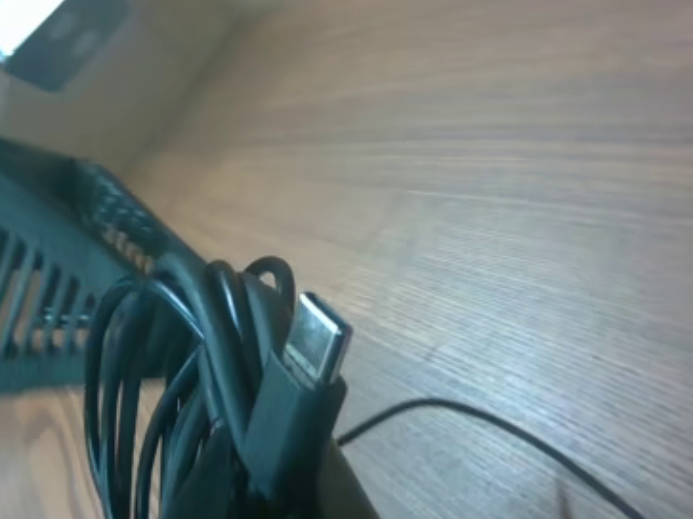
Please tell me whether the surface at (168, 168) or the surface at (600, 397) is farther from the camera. It would be the surface at (168, 168).
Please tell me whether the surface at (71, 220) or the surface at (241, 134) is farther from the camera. It would be the surface at (241, 134).
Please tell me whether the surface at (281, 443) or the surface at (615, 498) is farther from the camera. It would be the surface at (615, 498).
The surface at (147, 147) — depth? 91.0 centimetres, roughly.
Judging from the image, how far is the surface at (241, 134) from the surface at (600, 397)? Straight line: 51.7 centimetres.
